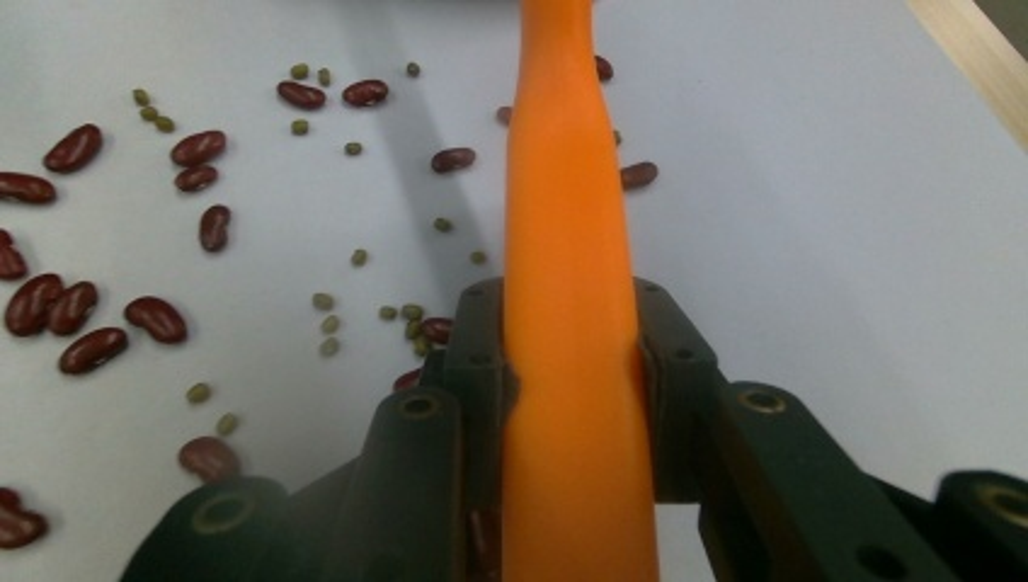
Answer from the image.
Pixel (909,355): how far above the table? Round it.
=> About 0 inches.
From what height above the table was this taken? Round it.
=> About 6 inches.
